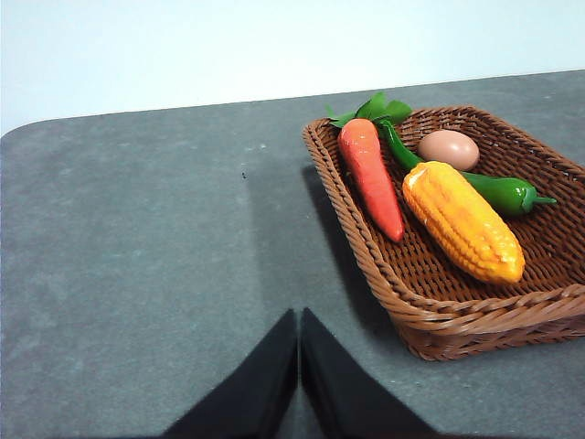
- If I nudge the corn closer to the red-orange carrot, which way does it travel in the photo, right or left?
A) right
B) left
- B)
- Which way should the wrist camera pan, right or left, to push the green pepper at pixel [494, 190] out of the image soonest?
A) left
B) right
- A)
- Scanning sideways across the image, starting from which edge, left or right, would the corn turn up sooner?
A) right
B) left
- A)
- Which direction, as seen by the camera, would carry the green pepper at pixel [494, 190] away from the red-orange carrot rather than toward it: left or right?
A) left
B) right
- B)
